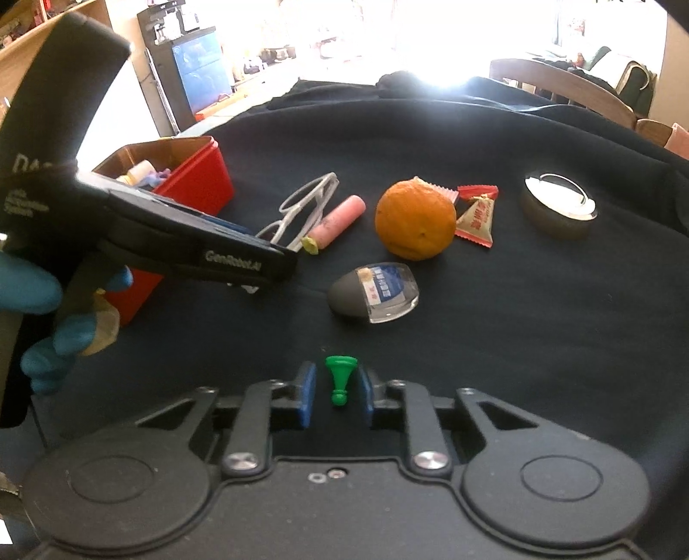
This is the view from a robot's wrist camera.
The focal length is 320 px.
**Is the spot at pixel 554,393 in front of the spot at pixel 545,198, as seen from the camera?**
Yes.

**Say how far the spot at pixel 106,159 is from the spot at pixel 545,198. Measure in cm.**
47.1 cm.

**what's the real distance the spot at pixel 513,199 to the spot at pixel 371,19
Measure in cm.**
460.3 cm.

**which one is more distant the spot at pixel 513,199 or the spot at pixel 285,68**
The spot at pixel 285,68.

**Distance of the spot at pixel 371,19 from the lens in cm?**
309.5 cm.

